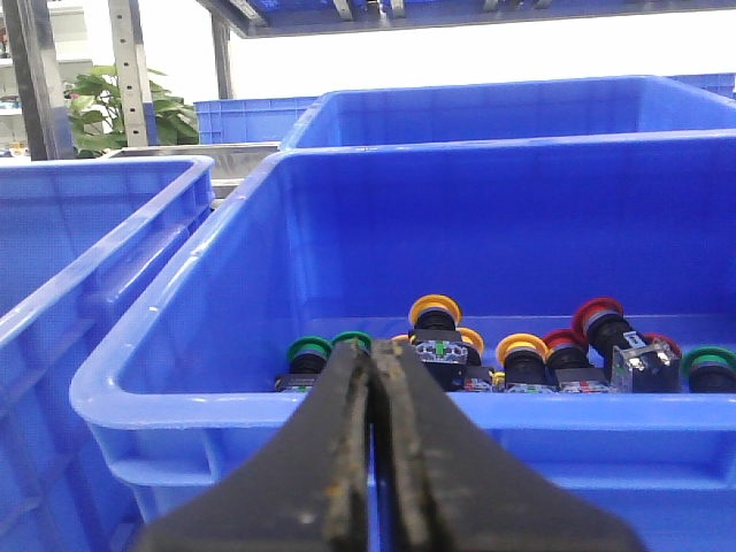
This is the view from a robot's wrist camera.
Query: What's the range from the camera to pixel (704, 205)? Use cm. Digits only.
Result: 45.5
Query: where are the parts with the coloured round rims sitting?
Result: They're inside the blue bin in front of the gripper.
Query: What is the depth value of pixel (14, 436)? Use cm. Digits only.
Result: 23.6
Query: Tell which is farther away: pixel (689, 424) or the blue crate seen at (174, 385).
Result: blue crate seen at (174, 385)
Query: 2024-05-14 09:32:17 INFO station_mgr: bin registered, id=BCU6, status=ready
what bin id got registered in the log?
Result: The registered bin id is BCU6.
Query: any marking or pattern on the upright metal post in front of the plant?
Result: Yes, it has a row of small holes running down it.
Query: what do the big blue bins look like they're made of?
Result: Molded plastic
